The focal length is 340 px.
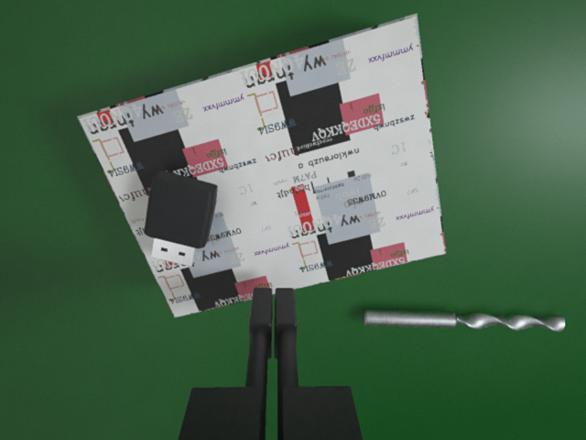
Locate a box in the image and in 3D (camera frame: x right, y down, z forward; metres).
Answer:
(287, 166), at (-0.002, -0.018, 0.115)

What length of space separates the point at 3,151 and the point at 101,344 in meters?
0.10

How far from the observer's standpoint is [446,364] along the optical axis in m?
0.18

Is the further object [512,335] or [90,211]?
[512,335]

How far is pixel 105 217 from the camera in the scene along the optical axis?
5.85 inches

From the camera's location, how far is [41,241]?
0.15 meters

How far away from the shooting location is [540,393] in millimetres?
188

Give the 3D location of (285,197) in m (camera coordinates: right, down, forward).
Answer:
(-0.003, -0.008, 0.119)

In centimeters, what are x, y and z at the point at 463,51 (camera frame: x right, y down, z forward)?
(6.3, -6.2, 12.6)

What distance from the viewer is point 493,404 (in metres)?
0.19

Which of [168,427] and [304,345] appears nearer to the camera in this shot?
[304,345]

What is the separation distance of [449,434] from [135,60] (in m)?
0.25

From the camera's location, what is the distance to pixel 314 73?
0.10 m

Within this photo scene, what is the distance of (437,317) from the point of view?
16.1cm

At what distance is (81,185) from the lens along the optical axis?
143 millimetres

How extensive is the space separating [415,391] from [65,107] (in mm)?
215

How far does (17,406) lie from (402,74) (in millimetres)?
253

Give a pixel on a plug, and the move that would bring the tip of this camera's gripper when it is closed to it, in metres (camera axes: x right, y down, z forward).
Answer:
[179, 216], offset (-0.030, -0.031, -0.010)

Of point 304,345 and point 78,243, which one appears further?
point 304,345
